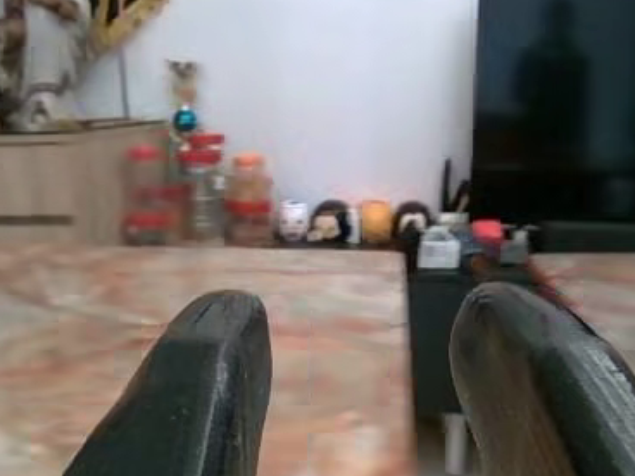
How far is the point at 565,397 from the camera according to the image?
68mm

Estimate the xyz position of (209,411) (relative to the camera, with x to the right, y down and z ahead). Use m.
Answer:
(-0.010, 0.017, 0.066)

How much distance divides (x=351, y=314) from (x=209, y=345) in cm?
71.4

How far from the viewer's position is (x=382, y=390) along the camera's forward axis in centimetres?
56.8

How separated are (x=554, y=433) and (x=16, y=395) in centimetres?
55.1

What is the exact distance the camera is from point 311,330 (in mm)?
725

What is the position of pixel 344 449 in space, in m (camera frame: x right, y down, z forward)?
(0.019, 0.143, 0.467)

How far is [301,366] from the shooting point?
0.617 m

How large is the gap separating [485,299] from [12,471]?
42.4 cm

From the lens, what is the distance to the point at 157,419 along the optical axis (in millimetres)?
66

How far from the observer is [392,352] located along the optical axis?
26.05 inches

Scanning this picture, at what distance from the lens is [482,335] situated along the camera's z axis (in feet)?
0.302

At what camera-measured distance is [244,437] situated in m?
0.074

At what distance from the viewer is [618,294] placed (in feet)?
2.897

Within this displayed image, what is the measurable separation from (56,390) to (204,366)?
0.531 meters

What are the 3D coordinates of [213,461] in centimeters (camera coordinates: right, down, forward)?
(-0.9, 2.0, 6.1)
